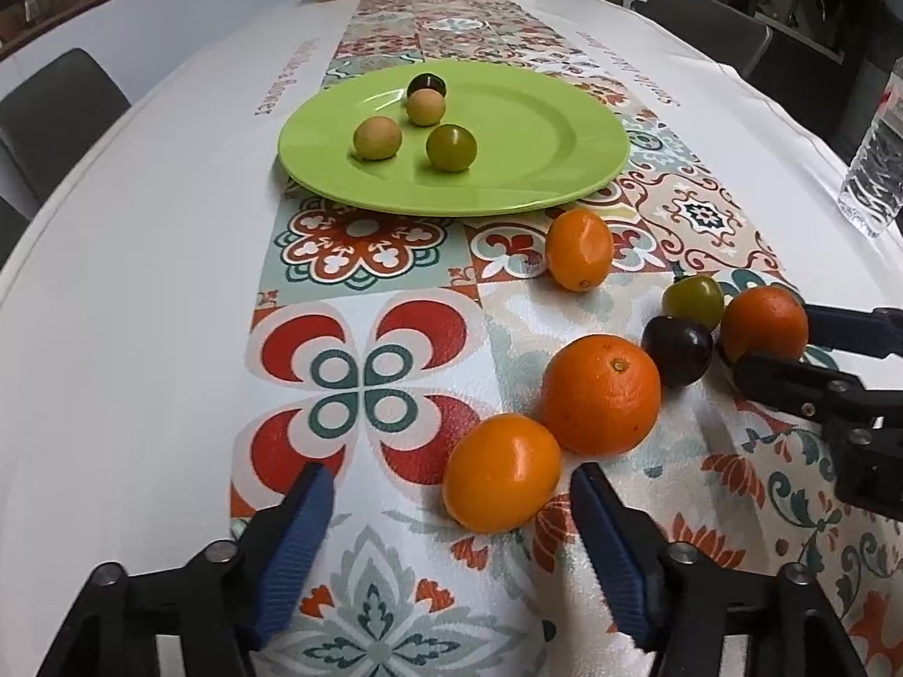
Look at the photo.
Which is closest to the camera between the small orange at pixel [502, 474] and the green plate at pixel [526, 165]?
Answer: the small orange
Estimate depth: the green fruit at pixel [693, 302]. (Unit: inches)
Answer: 6.0 inches
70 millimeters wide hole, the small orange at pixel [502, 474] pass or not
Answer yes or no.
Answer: yes
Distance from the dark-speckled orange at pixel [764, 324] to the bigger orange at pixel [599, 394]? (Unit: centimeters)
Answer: 8.2 centimeters
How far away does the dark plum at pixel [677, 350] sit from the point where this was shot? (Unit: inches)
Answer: 5.6 inches
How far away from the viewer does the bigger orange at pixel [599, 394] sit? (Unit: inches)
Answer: 4.7 inches
